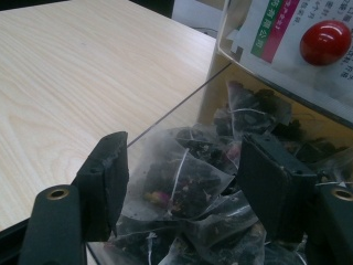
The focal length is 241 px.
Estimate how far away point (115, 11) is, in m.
0.468
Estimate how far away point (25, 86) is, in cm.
27.5
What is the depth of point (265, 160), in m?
0.081
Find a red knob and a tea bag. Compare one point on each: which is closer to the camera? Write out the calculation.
Red knob: pixel (325, 42), depth ≈ 9.1 cm
Tea bag: pixel (179, 179), depth ≈ 12.7 cm
Compare the depths: 9.1 < 12.7
Answer: red knob
